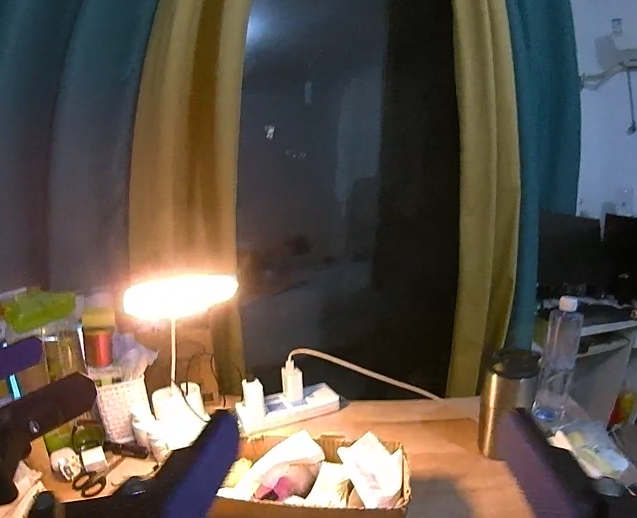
the spot at <175, 387> distance to camera - 0.580 m
shallower of the spot at <248, 245> and the spot at <155, 356> - the spot at <155, 356>
the spot at <570, 502> depth value - 0.053 m
the spot at <447, 454> range from camera - 0.478 m
dist the spot at <155, 356> to the spot at <175, 387> - 0.071 m
distance camera to the spot at <627, 230> - 1.289 m
the spot at <217, 56> observed depth - 0.642 m
